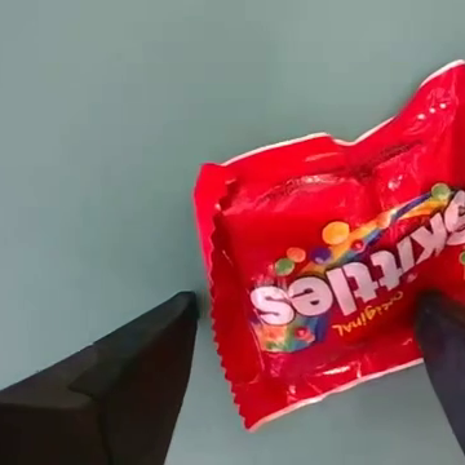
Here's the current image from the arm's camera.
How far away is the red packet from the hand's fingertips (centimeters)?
About 2.9 cm.
